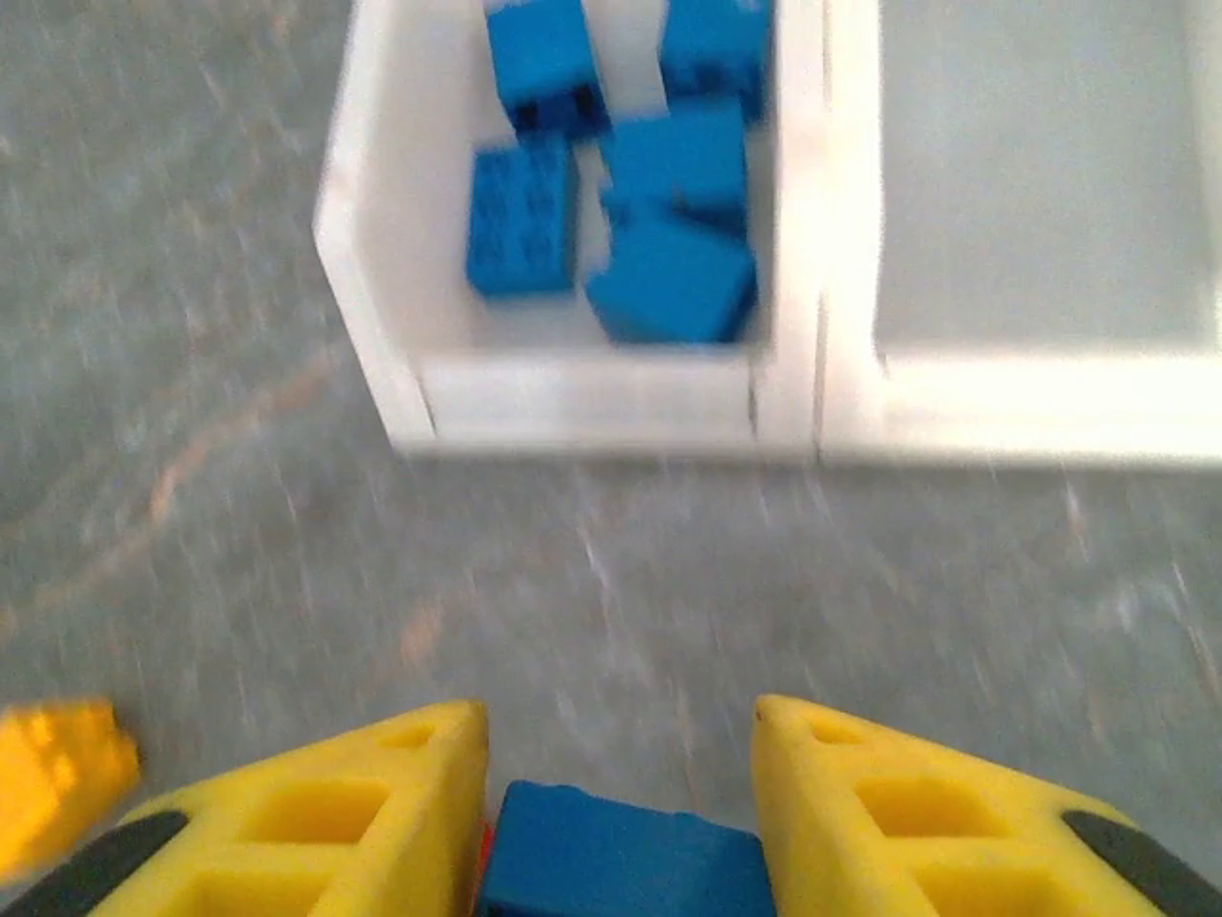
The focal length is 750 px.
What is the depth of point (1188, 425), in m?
0.173
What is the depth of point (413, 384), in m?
0.204
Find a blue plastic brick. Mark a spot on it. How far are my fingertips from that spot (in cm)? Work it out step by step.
Where the fingertips would meet: at (621, 733), depth ≈ 9.3 cm
Blue plastic brick: at (524, 186), depth ≈ 23.8 cm
Ahead = object depth − fingertip depth = 23.8 − 9.3 = 14.5 cm
Right of the fingertips ≈ -3.1 cm
Down from the fingertips ≈ -12.0 cm
Total distance = √(ahead² + right² + down²) = √(14.5² + (-3.1)² + (-12.0)²) = 19.1 cm
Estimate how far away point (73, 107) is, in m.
0.320
